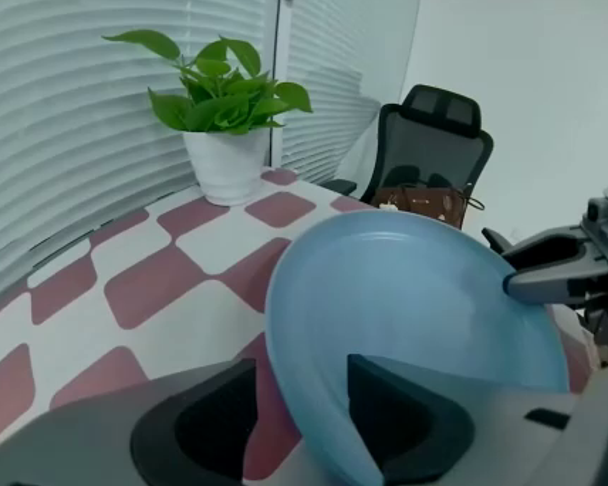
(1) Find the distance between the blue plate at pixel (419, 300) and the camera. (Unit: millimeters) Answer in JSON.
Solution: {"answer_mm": 169}
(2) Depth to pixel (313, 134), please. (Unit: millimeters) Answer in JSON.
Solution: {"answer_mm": 588}
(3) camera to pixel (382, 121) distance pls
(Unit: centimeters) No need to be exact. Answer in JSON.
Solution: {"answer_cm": 88}
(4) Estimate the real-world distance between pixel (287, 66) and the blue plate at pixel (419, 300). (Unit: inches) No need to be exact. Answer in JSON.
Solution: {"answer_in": 19}
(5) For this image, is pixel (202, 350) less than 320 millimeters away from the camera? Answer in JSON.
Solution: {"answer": true}
